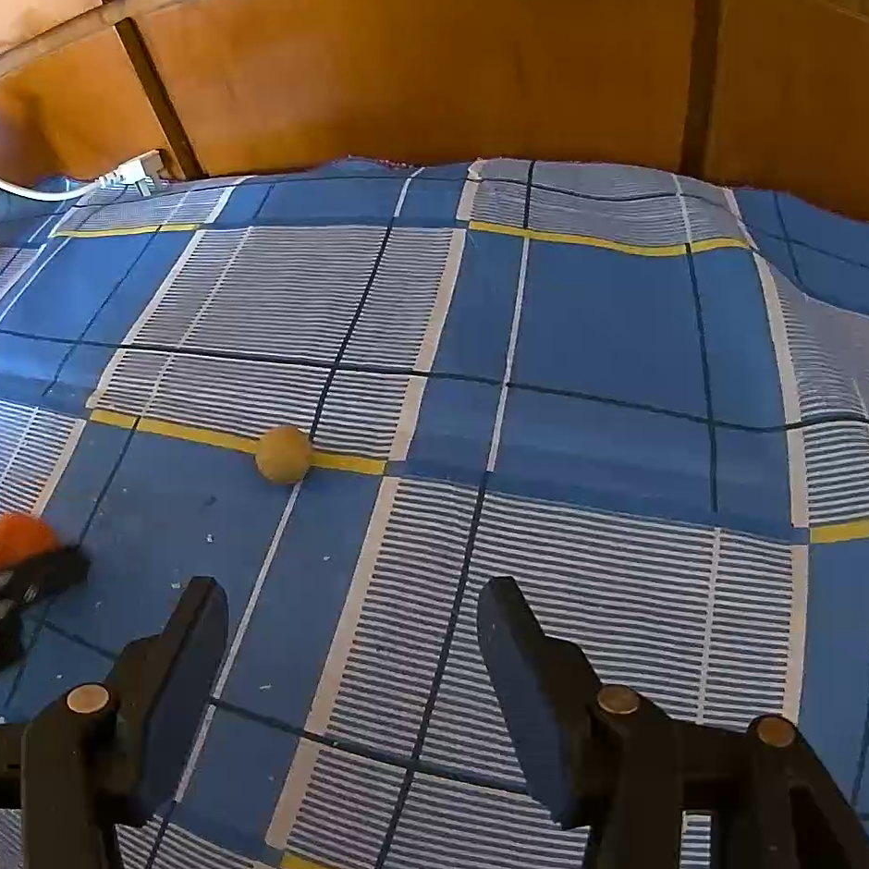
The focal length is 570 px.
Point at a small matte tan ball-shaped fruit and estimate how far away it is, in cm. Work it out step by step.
Position in the image: (283, 451)
Endpoints: (283, 425), (283, 483)
Size in the image = 483 - 425 = 58 px
Physical size ~ 2.4 cm
Distance = focal length * physical size / size in the image = 570 * 2.4 / 58 = 23.6 cm
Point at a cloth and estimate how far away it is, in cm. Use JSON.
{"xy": [781, 455], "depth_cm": 18.8}
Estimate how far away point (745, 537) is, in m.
0.178
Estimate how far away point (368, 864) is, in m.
0.147
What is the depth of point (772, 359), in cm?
20.3
